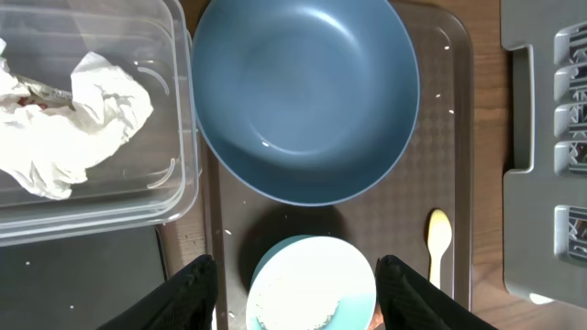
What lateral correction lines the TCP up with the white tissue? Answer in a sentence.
The lateral shift required before the jaws line up with the white tissue is 5.8in to the left.
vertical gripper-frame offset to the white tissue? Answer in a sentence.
In the gripper frame, the white tissue's up/down displacement from the approach line is 0.2in up.
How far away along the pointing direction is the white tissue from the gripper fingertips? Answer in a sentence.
The remaining forward travel before the fingers are even with the white tissue is 4.0in.
